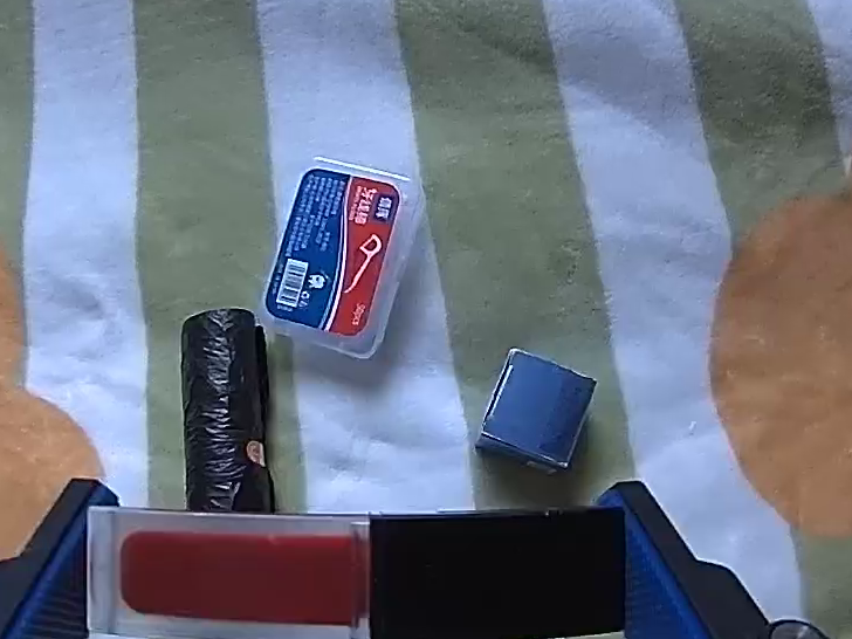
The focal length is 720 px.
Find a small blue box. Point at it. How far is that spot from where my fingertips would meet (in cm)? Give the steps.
Where the fingertips would meet: pixel (358, 500), depth ≈ 12.9 cm
Small blue box: pixel (536, 410), depth ≈ 26.9 cm
Ahead = object depth - fingertip depth = 26.9 - 12.9 = 14.0 cm
Right of the fingertips ≈ 7.0 cm
Down from the fingertips ≈ 0.5 cm
Distance = √(ahead² + right² + down²) = √(14.0² + 7.0² + 0.5²) = 15.7 cm
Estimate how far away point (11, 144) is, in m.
0.363
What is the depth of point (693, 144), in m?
0.304
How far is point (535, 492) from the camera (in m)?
0.286
